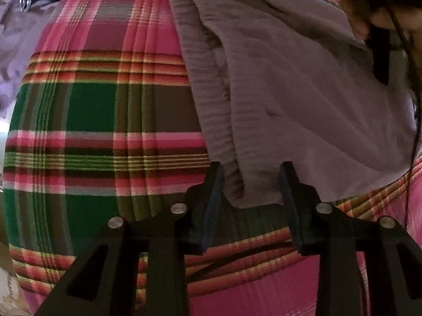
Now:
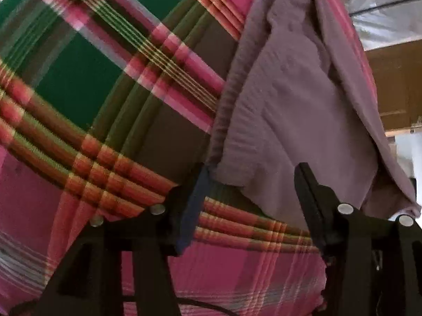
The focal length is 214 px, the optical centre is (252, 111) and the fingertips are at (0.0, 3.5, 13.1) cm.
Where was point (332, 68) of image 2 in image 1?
[300, 24]
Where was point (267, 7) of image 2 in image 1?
[198, 18]
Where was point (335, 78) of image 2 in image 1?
[311, 31]
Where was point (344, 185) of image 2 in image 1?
[385, 120]
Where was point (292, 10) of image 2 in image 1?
[217, 1]
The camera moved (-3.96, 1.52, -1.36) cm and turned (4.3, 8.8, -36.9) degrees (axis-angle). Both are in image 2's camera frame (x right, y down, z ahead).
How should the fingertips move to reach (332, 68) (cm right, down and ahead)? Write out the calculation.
In image 1: (300, 24)
Lens distortion: small
With the camera's turn undone = (300, 24) rotated by (-4.3, -8.8, 36.9) degrees = (303, 77)
Shift in x = 303 - 332 = -29 px
Pixels from centre = 303 - 252 = 51 px
Depth = (focal length * move right - pixels from centre * move ahead) / shift = (214 * (-3.96) - 51 * (-1.36)) / (-29) = (-847.44 - (-69.36)) / (-29) = -778.08 / (-29) = 26.8 cm
Right of the camera ≈ 10.7 cm
Down from the camera ≈ -5.8 cm
Offset = (right, down, depth) - fingertips = (10.7, -5.8, 26.8) - (0.0, 3.5, 13.1) = (10.7, -9.3, 13.7) cm
Between the fingers? no
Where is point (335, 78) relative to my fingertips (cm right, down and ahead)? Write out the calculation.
In image 1: (311, 31)
Lens distortion: small
With the camera's turn undone = (311, 31) rotated by (-4.3, -8.8, 36.9) degrees = (307, 89)
Shift in x = 307 - 335 = -28 px
Pixels from centre = 307 - 252 = 55 px
Depth = (focal length * move right - pixels from centre * move ahead) / shift = (214 * (-3.96) - 55 * (-1.36)) / (-28) = (-847.44 - (-74.8)) / (-28) = -772.64 / (-28) = 27.6 cm
Right of the camera ≈ 11.5 cm
Down from the camera ≈ -4.6 cm
Offset = (right, down, depth) - fingertips = (11.5, -4.6, 27.6) - (0.0, 3.5, 13.1) = (11.5, -8.1, 14.5) cm
Between the fingers? no
